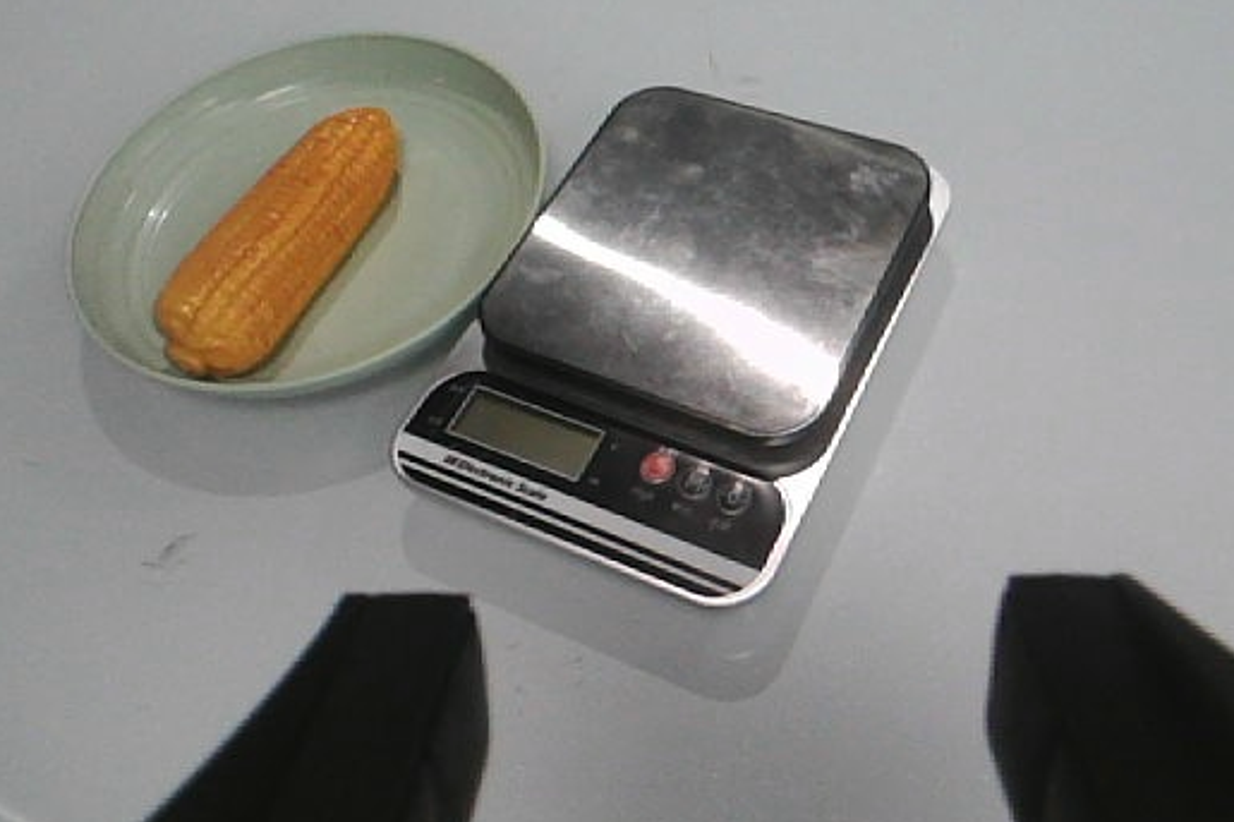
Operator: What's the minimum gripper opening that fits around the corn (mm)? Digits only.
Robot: 45
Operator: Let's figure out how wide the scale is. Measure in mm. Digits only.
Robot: 140
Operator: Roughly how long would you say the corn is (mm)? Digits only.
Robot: 132
